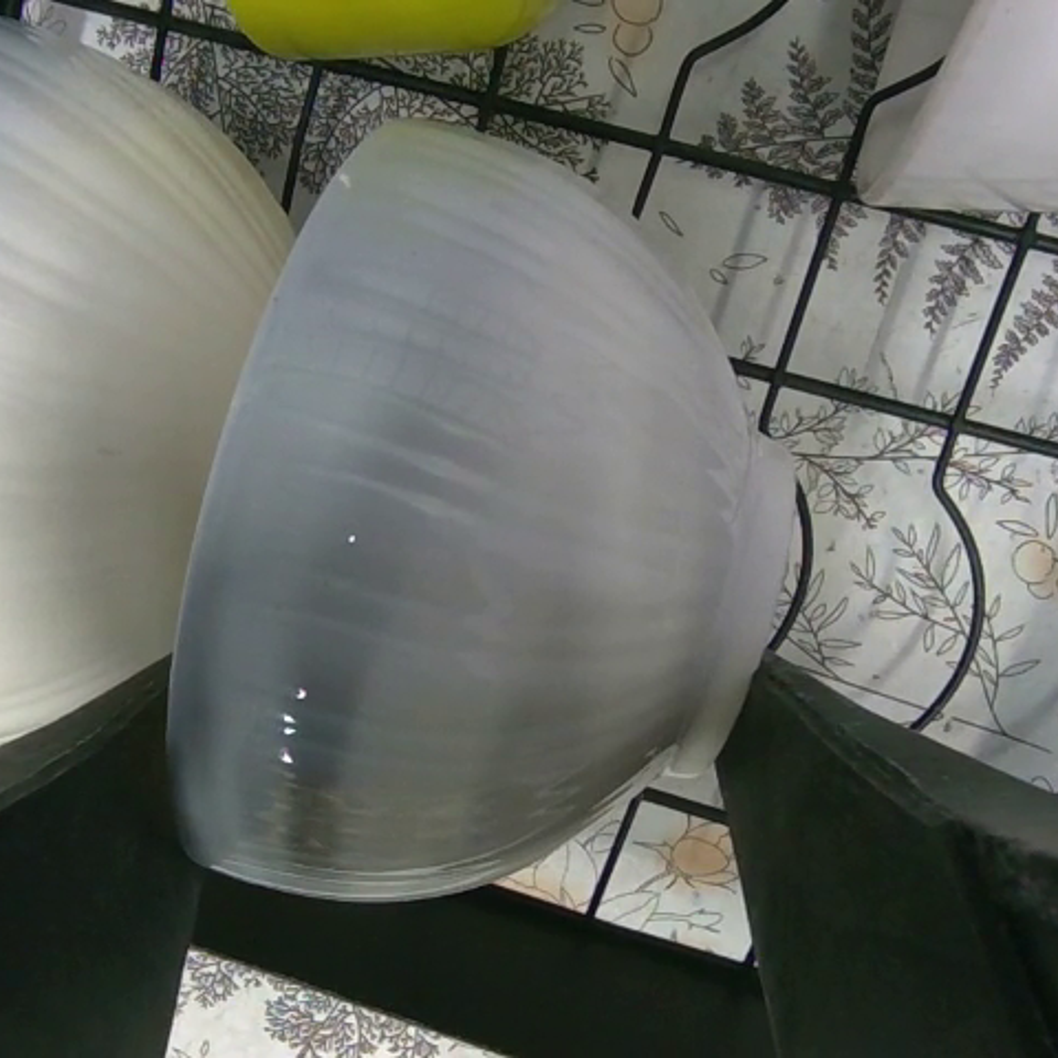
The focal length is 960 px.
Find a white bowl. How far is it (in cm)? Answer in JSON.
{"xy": [488, 574], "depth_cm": 9.9}
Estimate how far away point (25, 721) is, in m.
0.138
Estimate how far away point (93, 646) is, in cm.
13.3
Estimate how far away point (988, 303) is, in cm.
20.2
